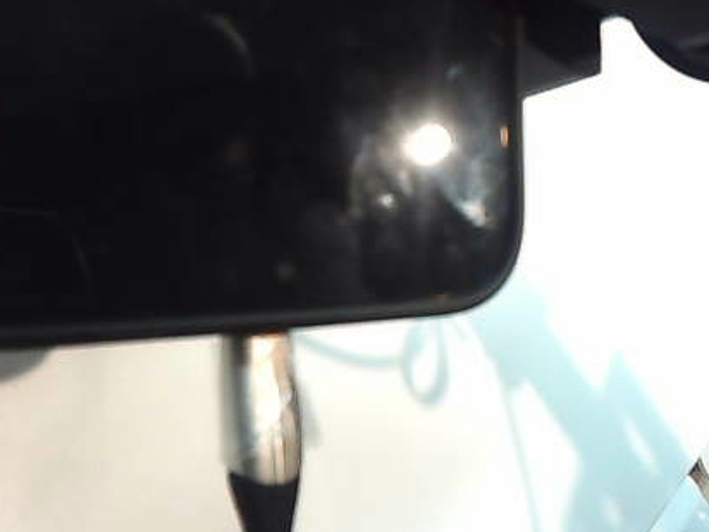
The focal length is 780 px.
camera proximity the surface at (610, 97) vs the surface at (198, 164): The surface at (198, 164)
camera range to the phone at (179, 78): 8.8 cm
depth at the surface at (174, 451): 18.0 cm
